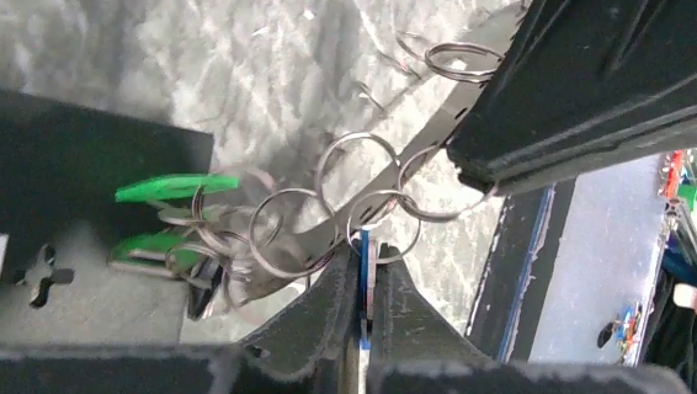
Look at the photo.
[request] How much deeper does pixel x=122, y=78 sit in the image than the blue key at x=365, y=260?
[reply] 0.064 m
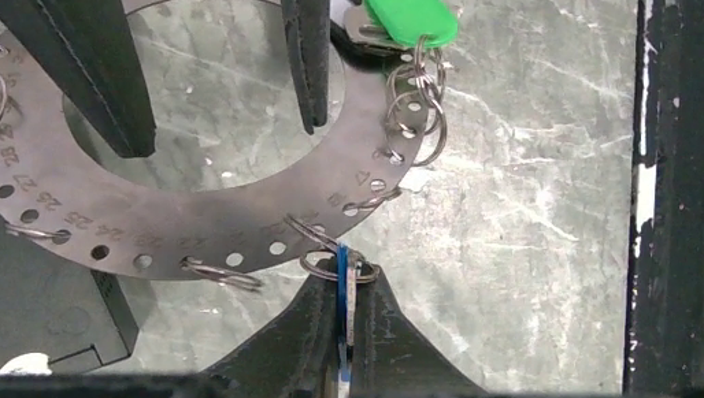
[request] How much deeper does the small blue-headed key at x=344, y=282 sit in the image than pixel x=373, y=359?
[reply] 0.039 m
